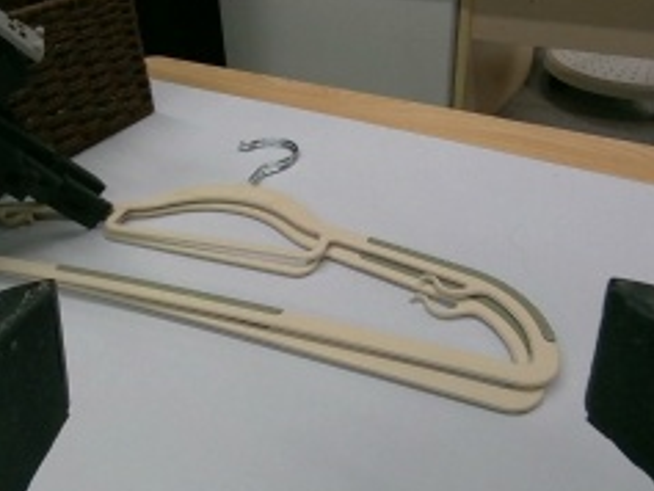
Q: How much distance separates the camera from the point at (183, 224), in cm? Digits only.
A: 40.5
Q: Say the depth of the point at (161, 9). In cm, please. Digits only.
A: 139.8
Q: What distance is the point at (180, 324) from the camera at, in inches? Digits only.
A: 12.8
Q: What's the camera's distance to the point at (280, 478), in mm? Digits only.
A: 245
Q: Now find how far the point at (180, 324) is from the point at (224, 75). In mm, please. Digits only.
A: 426
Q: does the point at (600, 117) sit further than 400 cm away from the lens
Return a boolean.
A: False
